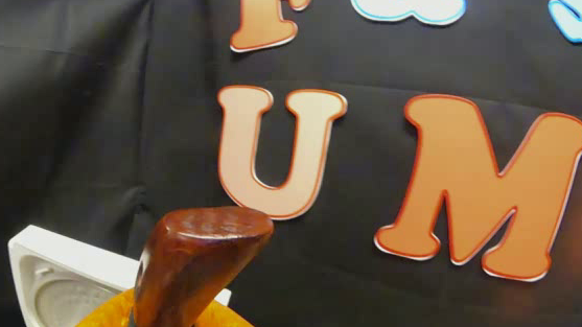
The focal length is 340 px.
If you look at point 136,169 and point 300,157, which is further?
point 136,169

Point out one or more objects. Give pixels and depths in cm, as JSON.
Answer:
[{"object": "wooden spoon", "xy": [195, 255], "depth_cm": 7.3}]

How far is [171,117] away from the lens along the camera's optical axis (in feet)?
2.990

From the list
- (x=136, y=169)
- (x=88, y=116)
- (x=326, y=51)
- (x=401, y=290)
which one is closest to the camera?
(x=401, y=290)

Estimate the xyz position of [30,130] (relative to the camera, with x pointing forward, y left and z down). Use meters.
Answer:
(0.715, 0.704, -0.099)

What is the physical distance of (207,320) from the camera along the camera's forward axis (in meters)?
0.108

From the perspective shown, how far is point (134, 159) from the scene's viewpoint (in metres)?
1.050

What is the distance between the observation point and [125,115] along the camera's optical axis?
101.4 cm

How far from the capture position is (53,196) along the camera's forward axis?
31.59 inches

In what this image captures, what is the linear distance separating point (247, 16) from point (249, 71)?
16.7cm

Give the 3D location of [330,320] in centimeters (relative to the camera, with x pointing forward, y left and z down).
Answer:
(61.0, -10.9, 34.6)

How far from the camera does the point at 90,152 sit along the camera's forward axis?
3.008 ft

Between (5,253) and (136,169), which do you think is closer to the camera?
(5,253)

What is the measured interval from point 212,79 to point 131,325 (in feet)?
2.673

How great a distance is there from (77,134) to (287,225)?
709mm

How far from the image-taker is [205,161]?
83.4 centimetres

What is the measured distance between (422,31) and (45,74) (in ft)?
3.196

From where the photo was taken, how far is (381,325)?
1.831ft
